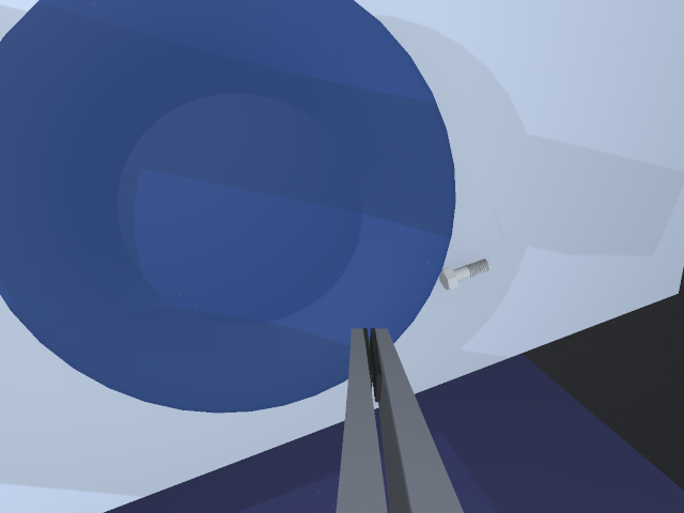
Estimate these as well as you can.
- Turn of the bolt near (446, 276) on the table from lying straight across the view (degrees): 15
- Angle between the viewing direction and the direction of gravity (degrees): 25
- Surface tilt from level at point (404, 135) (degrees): 26
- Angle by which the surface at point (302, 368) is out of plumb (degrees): 64
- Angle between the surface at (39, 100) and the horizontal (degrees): 26
